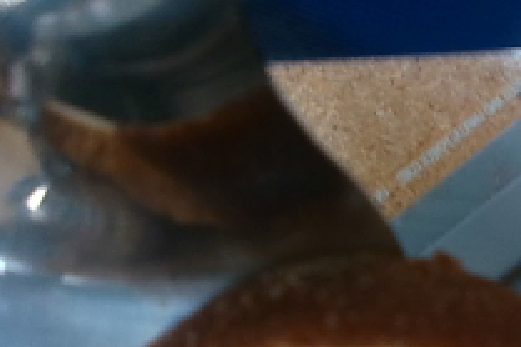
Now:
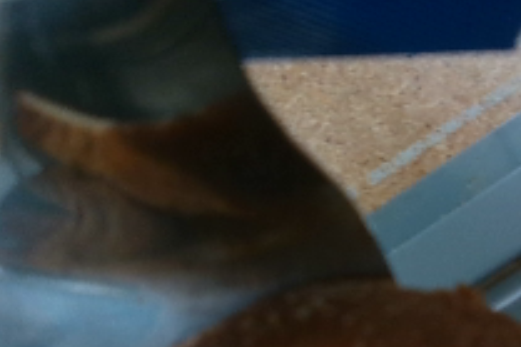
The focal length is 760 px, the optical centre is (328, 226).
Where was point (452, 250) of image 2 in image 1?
[484, 242]
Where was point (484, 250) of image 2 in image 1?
[515, 240]
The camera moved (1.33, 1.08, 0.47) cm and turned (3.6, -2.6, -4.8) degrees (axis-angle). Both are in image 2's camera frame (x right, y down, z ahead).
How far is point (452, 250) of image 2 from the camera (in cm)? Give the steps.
Same point in image 1: (484, 242)
Lens distortion: small
Corrected for the turn = (484, 242) rotated by (-3.6, 2.6, 4.8) degrees = (517, 305)
Parallax in x = 517 - 452 = 65 px
Pixels from centre = 517 - 328 = 189 px
Depth = (focal length · move right - pixels from centre · move ahead) / parallax = (760 · 1.33 - 189 · 0.47) / 65 = (1010.8 - 88.83) / 65 = 921.97 / 65 = 14.2 cm
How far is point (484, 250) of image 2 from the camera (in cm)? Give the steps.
Same point in image 1: (515, 240)
Lens distortion: small
Corrected for the turn = (515, 240) rotated by (-3.6, 2.6, 4.8) degrees = (549, 306)
Parallax in x = 549 - 484 = 65 px
Pixels from centre = 549 - 328 = 221 px
Depth = (focal length · move right - pixels from centre · move ahead) / parallax = (760 · 1.33 - 221 · 0.47) / 65 = (1010.8 - 103.87) / 65 = 906.93 / 65 = 14.0 cm
